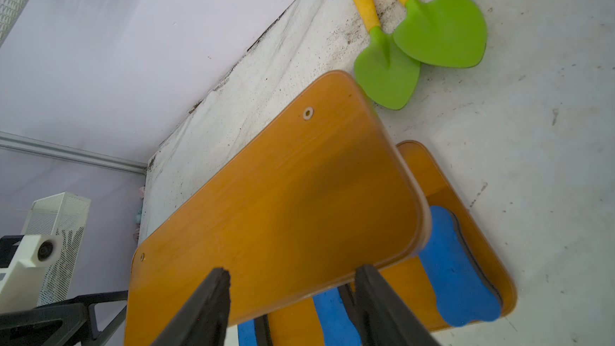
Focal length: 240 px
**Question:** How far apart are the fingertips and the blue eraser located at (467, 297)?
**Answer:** 133 millimetres

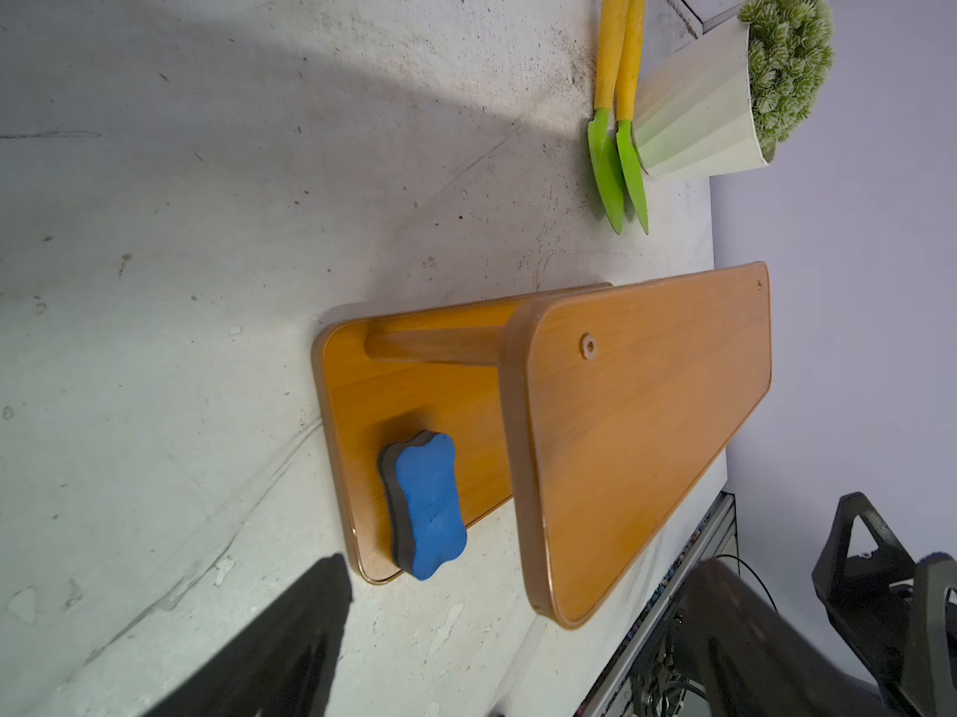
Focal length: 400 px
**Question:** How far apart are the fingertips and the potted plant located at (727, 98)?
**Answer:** 431 millimetres

